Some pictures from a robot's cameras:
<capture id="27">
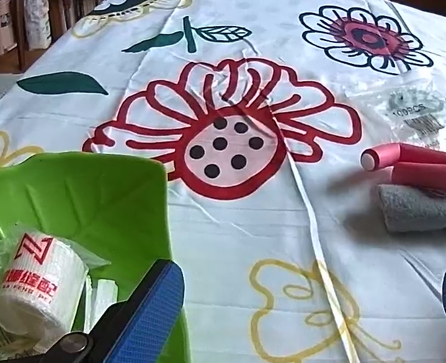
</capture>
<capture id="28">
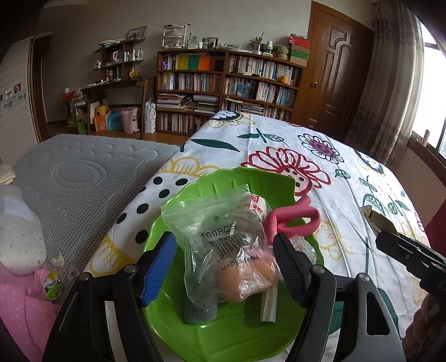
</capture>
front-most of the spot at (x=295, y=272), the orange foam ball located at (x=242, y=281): The spot at (x=295, y=272).
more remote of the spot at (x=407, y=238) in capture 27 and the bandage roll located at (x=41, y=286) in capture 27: The spot at (x=407, y=238) in capture 27.
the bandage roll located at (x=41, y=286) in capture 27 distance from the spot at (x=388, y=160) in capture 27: 8.1 in.
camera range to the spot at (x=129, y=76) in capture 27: 12.6 in.
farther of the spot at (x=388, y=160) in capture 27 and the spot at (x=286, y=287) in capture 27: The spot at (x=388, y=160) in capture 27.
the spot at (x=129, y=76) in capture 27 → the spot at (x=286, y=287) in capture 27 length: 8.9 in.
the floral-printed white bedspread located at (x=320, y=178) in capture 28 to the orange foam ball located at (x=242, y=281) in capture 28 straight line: 11.6 in.
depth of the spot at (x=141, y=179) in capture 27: 7.6 in.
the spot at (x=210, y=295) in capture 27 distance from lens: 7.5 in.
